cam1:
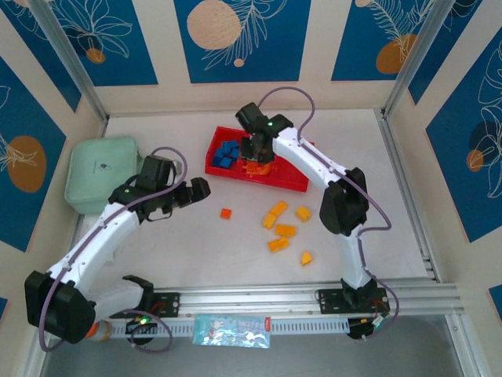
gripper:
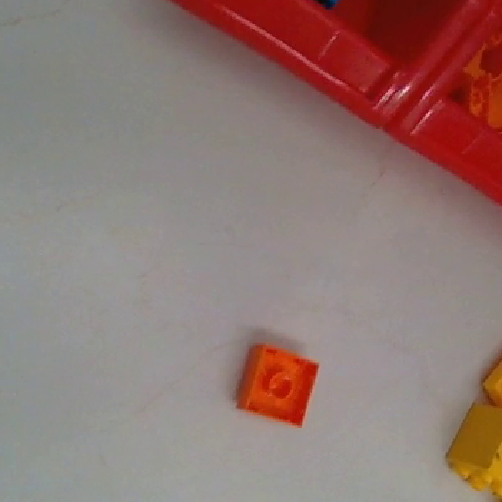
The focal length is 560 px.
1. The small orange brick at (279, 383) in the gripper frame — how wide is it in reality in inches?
1.3
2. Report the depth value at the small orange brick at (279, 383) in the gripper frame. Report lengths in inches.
10.4
